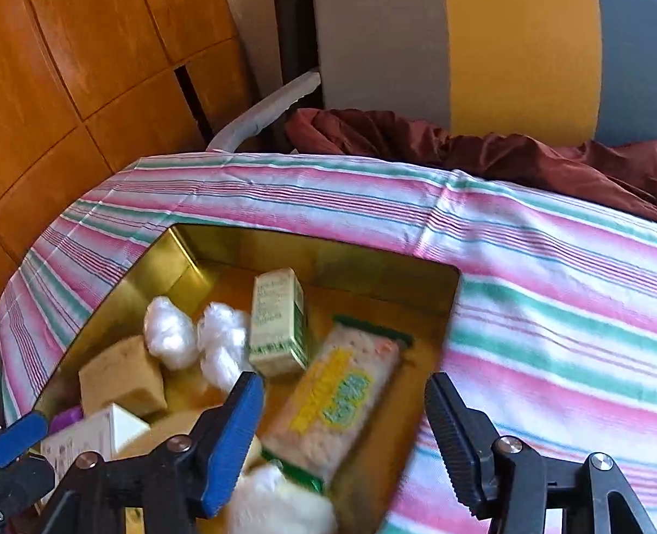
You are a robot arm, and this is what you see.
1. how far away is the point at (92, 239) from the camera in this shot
Roughly 19.1 inches.
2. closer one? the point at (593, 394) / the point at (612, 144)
The point at (593, 394).
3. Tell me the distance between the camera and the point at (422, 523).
Roughly 5.2 inches.
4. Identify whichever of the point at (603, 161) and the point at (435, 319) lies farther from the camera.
The point at (603, 161).
